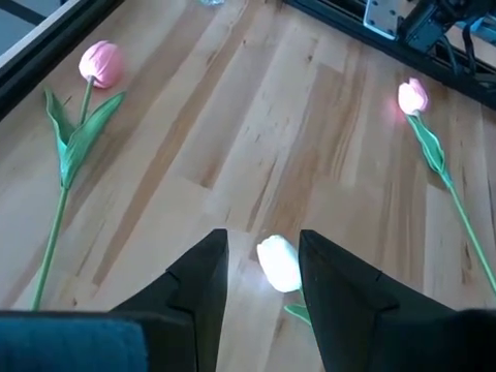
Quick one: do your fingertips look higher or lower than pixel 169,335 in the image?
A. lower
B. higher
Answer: B. higher
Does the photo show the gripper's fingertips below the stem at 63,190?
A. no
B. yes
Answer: B. yes
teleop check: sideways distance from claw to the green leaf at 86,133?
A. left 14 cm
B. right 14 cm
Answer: A. left 14 cm
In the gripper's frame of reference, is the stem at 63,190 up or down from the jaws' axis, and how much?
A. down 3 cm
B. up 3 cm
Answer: A. down 3 cm
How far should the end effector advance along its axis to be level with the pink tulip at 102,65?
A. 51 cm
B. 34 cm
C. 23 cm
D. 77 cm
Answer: C. 23 cm
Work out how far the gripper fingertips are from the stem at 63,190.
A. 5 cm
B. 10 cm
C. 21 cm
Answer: C. 21 cm
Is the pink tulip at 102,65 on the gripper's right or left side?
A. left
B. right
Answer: A. left
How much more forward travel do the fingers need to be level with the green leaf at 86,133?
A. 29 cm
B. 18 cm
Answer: B. 18 cm
